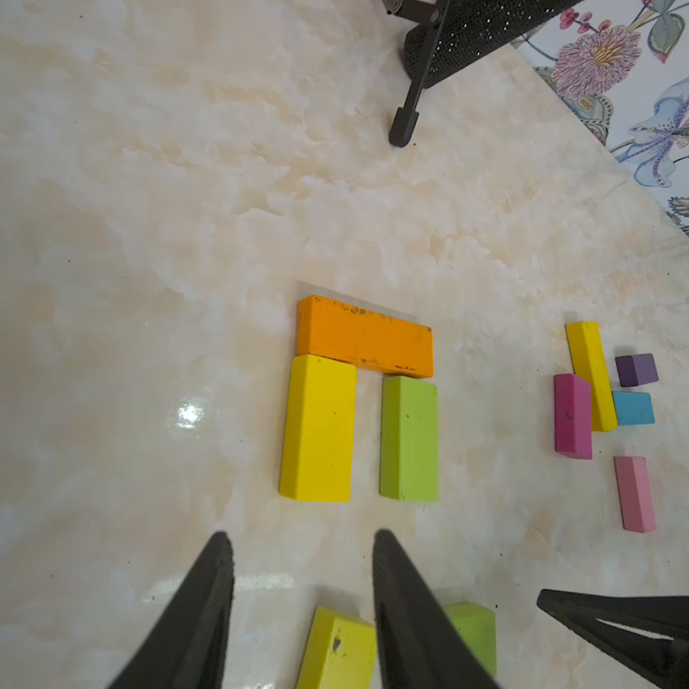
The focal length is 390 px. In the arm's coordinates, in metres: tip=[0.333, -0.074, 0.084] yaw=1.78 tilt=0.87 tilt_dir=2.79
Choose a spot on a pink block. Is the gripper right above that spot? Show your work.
Pink block: pixel (634, 494)
Going straight down, the gripper lands at: (206, 508)
Error right in the image ≈ 0.387 m
Error up in the image ≈ -0.021 m (as if seen from straight overhead; perspective puts the point's pixel above the landing spot)
Image right, in the arm's axes = (cos(yaw), sin(yaw)) = (cos(1.78), sin(1.78)) = (-0.208, 0.978)
Image up, in the arm's axes = (-sin(yaw), cos(yaw)) = (-0.978, -0.208)
Move = error right × image right + error up × image up = 0.387 × (-0.208, 0.978) + (-0.021) × (-0.978, -0.208) = (-0.060, 0.383) m
New position = tip + move = (0.333, -0.074) + (-0.060, 0.383) = (0.273, 0.309) m
Distance to move = √((-0.060)² + 0.383²) = 0.388 m
Lined up (within 0.02 m)? 0.388 ≥ 0.02, so no
